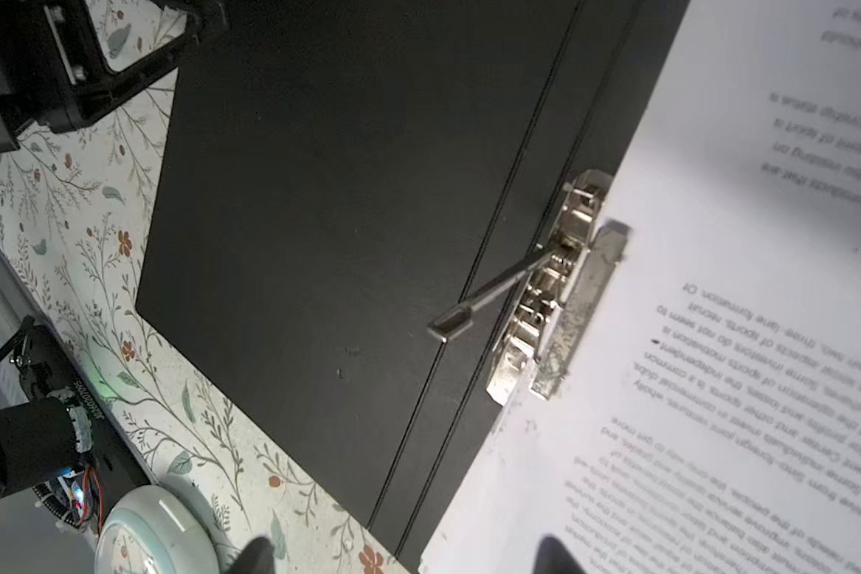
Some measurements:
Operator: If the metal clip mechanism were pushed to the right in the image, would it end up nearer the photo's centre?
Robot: no
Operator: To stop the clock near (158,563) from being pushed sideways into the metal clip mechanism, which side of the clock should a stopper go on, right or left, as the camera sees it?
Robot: right
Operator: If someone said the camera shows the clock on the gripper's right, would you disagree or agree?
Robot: disagree
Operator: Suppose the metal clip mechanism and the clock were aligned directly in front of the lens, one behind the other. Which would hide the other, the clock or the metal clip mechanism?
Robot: the metal clip mechanism
